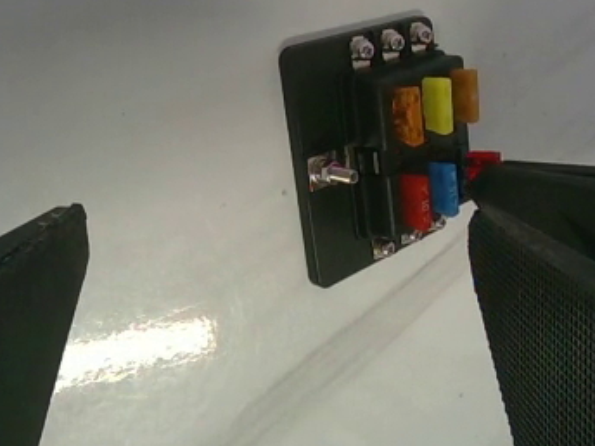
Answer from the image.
1. Is the pointing axis of your fingers within 2 inches of the red fuse at 412,185?
A. Yes B. No
B. No
2. how far is the red fuse at 412,185 in front of gripper along the direction its pointing
A. 1.8 inches B. 3.0 inches
A. 1.8 inches
